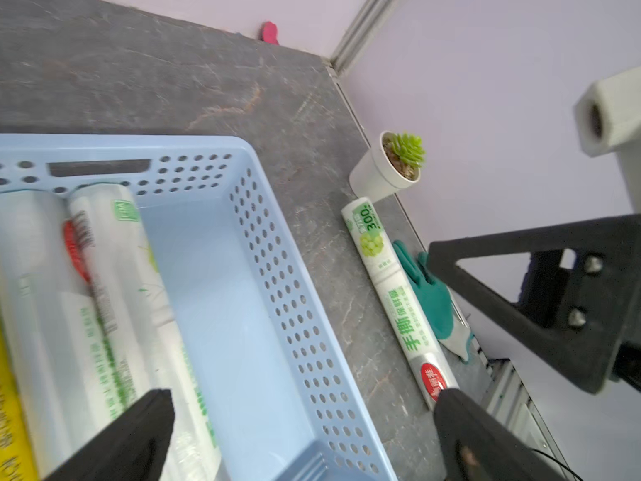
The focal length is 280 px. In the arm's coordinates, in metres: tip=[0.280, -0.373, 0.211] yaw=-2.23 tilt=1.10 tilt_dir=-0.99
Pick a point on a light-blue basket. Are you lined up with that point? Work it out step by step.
Light-blue basket: at (296, 436)
Where the gripper would land, going straight down: (187, 412)
Offset right in the image ≈ 0.120 m
Offset up in the image ≈ -0.017 m
Image right, in the arm's axes = (cos(yaw), sin(yaw)) = (cos(-2.23), sin(-2.23)) = (-0.612, -0.790)
Image up, in the arm's axes = (-sin(yaw), cos(yaw)) = (0.790, -0.612)
Move = offset right * image right + offset up * image up = 0.120 * (-0.612, -0.790) + (-0.017) * (0.790, -0.612) = (-0.087, -0.084) m
Goal = tip + move = (0.280, -0.373) + (-0.087, -0.084) = (0.193, -0.457) m
Distance to move = sqrt((-0.087)^2 + (-0.084)^2) = 0.121 m
Lined up (within 0.02 m)? 0.121 >= 0.02, so no
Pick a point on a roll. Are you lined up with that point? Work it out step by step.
Roll: at (64, 369)
Where the gripper would land, going straight down: (187, 412)
Offset right in the image ≈ -0.081 m
Offset up in the image ≈ 0.022 m
Image right, in the arm's axes = (cos(yaw), sin(yaw)) = (cos(-2.23), sin(-2.23)) = (-0.612, -0.790)
Image up, in the arm's axes = (-sin(yaw), cos(yaw)) = (0.790, -0.612)
Move = offset right * image right + offset up * image up = -0.081 * (-0.612, -0.790) + 0.022 * (0.790, -0.612) = (0.067, 0.051) m
Goal = tip + move = (0.280, -0.373) + (0.067, 0.051) = (0.347, -0.322) m
Distance to move = sqrt(0.067^2 + 0.051^2) = 0.084 m
Lined up (within 0.02 m)? 0.084 >= 0.02, so no
